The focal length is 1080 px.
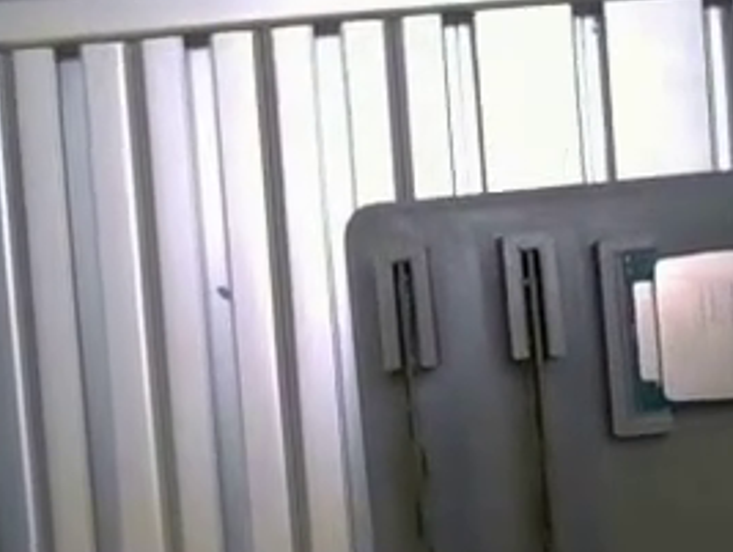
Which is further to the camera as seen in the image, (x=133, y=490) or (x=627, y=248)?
(x=133, y=490)

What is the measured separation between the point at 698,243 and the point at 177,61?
0.168 m

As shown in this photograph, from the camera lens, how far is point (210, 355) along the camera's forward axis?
33.8cm

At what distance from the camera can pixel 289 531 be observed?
0.331 meters

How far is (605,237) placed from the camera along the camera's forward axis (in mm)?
322

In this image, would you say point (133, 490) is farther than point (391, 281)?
Yes

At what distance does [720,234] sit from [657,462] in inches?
2.77

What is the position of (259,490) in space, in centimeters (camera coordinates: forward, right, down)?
(33.3, -3.3, 6.7)

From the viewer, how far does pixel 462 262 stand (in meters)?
0.325

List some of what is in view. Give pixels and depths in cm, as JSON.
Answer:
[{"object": "slatted table", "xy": [201, 256], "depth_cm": 33.9}, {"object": "processor chip", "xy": [717, 328], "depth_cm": 30.7}]

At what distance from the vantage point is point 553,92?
335mm

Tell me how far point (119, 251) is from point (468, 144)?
11.3 cm

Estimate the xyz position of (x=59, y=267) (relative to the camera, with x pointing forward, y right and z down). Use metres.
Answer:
(0.340, -0.095, -0.002)

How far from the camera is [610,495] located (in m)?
0.318

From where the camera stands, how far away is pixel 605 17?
337 mm

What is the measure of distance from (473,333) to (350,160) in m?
0.066

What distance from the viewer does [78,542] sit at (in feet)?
1.094
